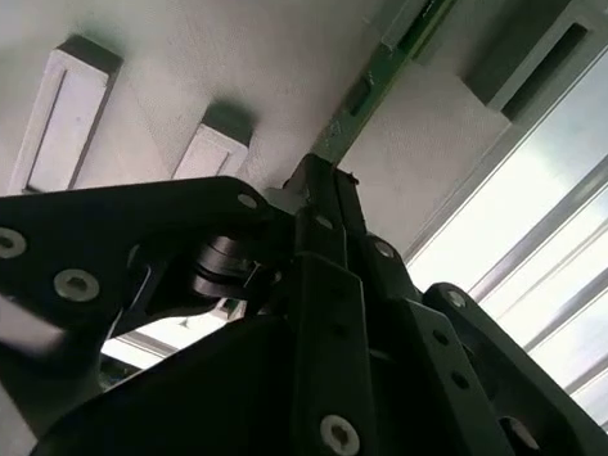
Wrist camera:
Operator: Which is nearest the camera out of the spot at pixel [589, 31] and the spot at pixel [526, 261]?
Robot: The spot at pixel [589, 31]
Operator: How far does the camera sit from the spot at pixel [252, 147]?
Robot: 174 mm
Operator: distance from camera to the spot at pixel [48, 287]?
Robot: 70 mm
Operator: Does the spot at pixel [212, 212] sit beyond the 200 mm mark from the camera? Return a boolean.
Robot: False
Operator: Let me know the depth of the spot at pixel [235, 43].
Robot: 155 mm
